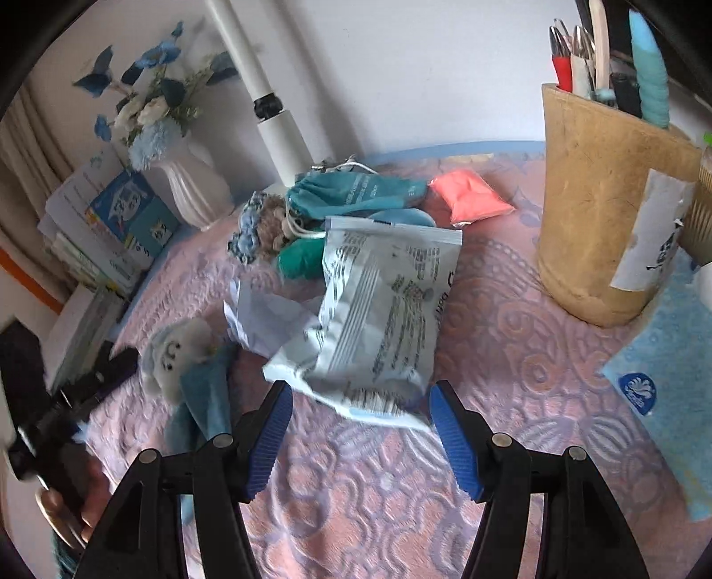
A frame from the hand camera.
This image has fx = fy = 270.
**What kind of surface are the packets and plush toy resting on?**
A pinkish patterned tablecloth

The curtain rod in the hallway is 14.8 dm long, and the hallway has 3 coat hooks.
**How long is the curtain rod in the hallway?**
14.8 dm

**How far into the scene is the white lamp post seen at <272, 107>, counting from the camera? Tell me briefly.**
Approximately 25.2 centimetres.

**Between the orange-pink packet seen at <472, 196> and the teal drawstring bag seen at <352, 192>, how far is it? Tell me briefly.**
Just about 11.1 centimetres.

**Given 40 centimetres, is the surface at <508, 227> nearer the camera than that? Write 1 for yes and 0 for no.**
1

**I'm trying to figure out if the orange-pink packet seen at <472, 196> or the teal drawstring bag seen at <352, 192> is closer to the camera. Which? Answer in a sentence.**
I'd say the orange-pink packet.

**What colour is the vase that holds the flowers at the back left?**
The vase is white.

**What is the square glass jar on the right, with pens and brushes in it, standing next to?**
It's a round tan container, not a square glass jar.

